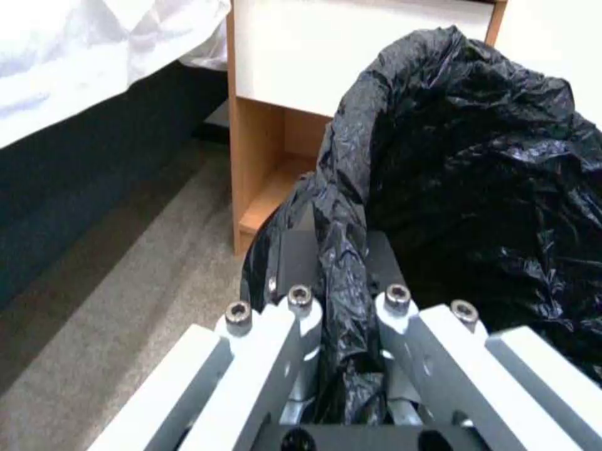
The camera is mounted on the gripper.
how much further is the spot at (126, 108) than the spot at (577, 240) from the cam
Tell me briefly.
My estimate is 25.5 centimetres.

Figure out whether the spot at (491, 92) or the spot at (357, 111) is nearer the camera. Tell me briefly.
the spot at (357, 111)

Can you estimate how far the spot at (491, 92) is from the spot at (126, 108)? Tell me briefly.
roughly 45.3 centimetres

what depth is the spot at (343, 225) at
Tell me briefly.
Estimated at 10.6 centimetres.

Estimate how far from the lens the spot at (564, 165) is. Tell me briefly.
Roughly 17.5 centimetres.

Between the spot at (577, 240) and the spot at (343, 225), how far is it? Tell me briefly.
About 17.0 centimetres.

